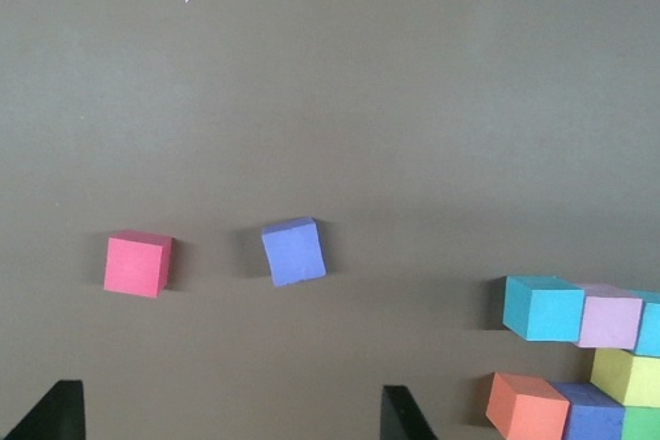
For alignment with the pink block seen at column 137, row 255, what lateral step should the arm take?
Close to 12.8 centimetres to the left.
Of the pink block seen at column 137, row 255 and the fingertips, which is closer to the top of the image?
The pink block seen at column 137, row 255 is nearer the top of the image than the fingertips.
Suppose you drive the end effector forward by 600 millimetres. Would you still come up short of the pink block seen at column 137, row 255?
nope
